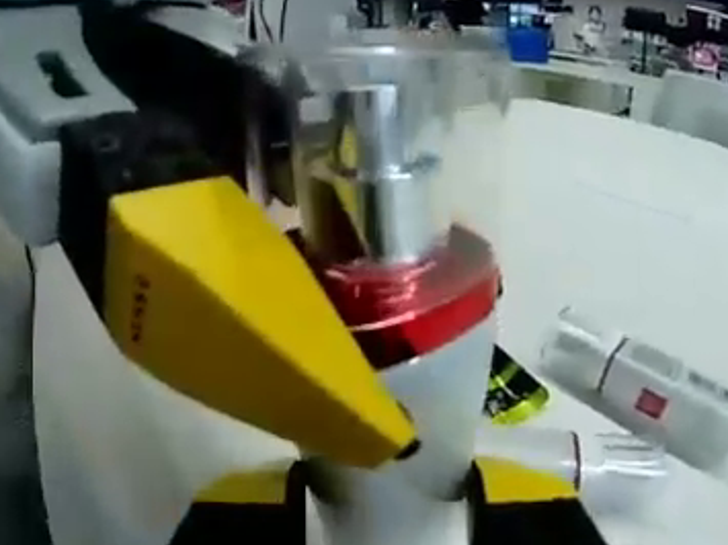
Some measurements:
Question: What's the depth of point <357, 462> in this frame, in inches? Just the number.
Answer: 2.1

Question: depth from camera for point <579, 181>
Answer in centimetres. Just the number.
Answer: 47.1

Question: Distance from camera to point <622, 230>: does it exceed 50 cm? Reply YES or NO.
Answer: NO.

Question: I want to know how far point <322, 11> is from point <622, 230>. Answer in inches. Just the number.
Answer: 191.5

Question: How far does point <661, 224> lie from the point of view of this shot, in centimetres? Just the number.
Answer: 36.3

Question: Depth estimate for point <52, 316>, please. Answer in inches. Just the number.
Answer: 11.8

